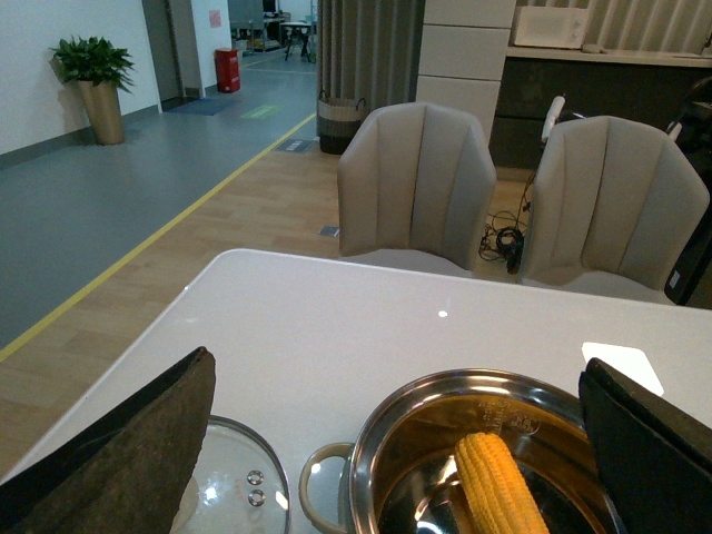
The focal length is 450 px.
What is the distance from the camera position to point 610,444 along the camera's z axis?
0.293 feet

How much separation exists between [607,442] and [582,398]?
0.042 ft

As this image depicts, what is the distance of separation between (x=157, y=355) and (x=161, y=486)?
597 millimetres

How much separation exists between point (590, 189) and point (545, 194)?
0.156 m

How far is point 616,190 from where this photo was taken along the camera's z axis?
4.179ft

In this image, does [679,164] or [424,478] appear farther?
[679,164]

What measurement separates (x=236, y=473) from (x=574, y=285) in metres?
1.189

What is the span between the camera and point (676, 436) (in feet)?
0.243

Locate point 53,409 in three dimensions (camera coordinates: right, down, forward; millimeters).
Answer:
(-1014, 460, 1484)

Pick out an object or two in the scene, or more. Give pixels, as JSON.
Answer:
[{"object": "glass lid", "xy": [236, 490]}]

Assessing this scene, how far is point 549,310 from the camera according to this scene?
726 millimetres

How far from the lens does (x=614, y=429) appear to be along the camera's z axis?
8.8 centimetres

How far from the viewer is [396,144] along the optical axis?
1353 millimetres

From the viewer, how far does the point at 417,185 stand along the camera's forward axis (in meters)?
1.415

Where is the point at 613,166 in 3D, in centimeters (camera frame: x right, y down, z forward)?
(73.7, -30.5, 125.4)

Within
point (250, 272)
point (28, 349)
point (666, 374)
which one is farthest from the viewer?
point (28, 349)

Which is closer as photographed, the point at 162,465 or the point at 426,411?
the point at 162,465

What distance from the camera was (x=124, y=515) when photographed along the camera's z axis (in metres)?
0.068
